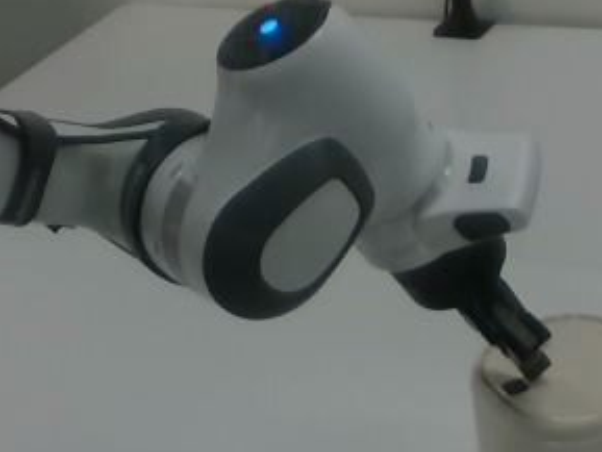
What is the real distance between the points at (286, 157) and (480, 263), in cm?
17.7
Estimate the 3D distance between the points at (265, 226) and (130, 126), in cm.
14.3
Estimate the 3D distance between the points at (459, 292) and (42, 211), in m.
0.27
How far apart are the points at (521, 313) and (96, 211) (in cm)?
30.3
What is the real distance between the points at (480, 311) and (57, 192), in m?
0.28
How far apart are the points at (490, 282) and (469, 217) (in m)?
0.08
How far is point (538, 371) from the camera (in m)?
0.91
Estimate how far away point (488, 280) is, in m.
0.81
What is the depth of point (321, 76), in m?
0.69
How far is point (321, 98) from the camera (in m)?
0.69
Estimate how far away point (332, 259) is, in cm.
71.1
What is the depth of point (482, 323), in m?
0.86
